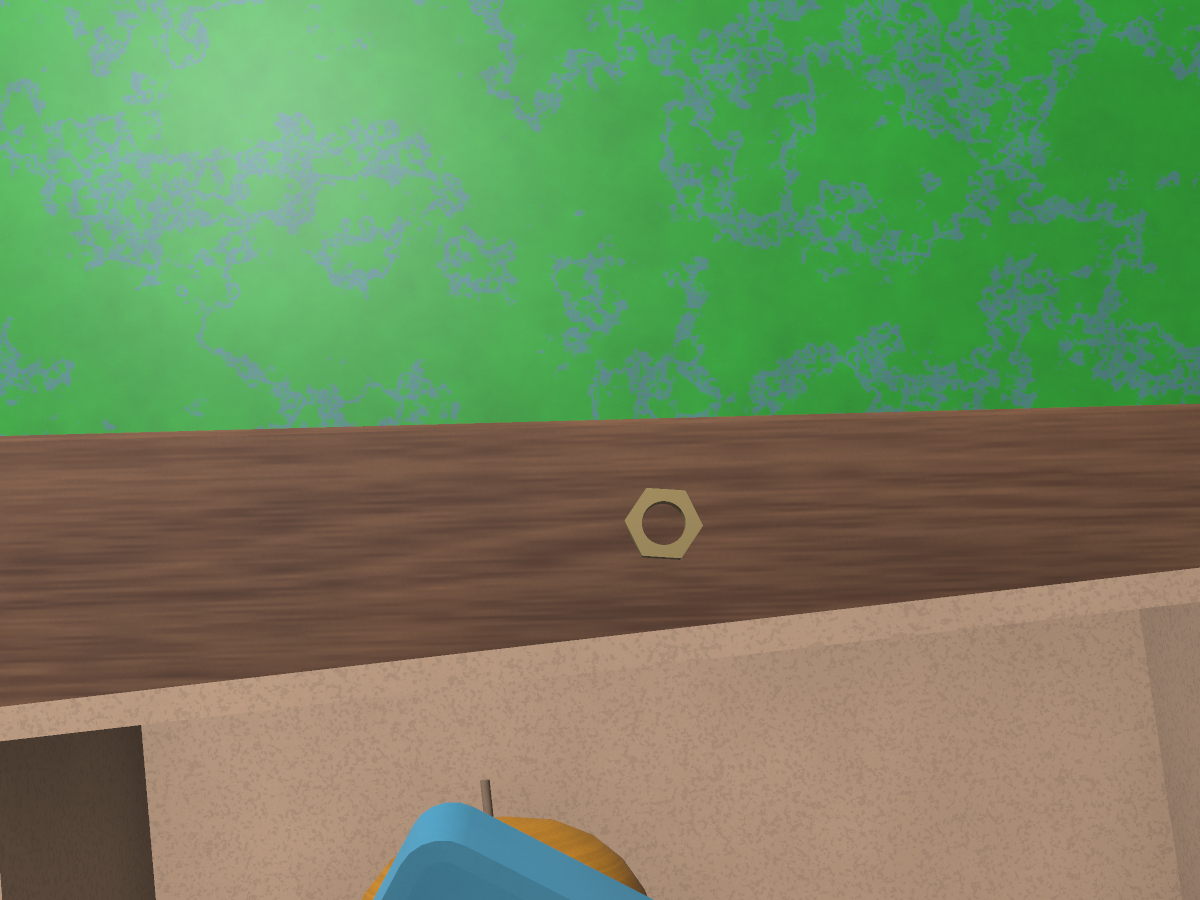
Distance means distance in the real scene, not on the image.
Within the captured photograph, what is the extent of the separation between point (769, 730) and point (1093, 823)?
0.094 metres

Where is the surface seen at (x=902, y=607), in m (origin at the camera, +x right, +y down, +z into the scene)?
(0.065, 0.034, 0.366)

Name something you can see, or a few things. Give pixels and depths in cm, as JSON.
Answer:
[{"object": "nut", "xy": [675, 501], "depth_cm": 47.9}]

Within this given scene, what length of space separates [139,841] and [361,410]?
745mm

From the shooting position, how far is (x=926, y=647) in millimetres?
481

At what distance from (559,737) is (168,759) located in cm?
11.1

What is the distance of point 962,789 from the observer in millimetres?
476

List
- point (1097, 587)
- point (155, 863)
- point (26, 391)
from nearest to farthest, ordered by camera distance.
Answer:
point (1097, 587), point (155, 863), point (26, 391)

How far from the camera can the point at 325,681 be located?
365 millimetres

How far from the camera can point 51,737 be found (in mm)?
403

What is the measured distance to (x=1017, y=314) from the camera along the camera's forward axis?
1201mm

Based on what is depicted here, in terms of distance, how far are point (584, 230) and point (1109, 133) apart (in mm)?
384

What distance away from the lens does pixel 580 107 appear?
1.220 metres

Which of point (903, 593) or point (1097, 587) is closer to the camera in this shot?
point (1097, 587)

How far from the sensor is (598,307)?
3.949 ft

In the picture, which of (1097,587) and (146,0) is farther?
(146,0)

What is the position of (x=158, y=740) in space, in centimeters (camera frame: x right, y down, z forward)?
(-12.5, 8.2, 47.9)

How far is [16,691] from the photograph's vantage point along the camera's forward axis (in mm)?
484
